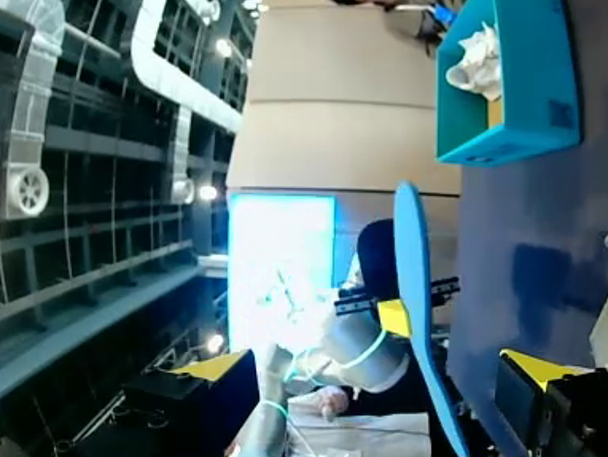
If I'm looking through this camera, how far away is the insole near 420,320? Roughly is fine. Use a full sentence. Relative to the camera, the insole near 420,320 sits at a depth of 0.2 meters.
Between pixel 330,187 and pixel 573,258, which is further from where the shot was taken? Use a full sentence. As for pixel 573,258 and pixel 330,187, the farther away is pixel 330,187.
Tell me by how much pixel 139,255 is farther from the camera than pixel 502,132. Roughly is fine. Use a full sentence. In this image, pixel 139,255 is behind pixel 502,132 by roughly 5.1 meters.
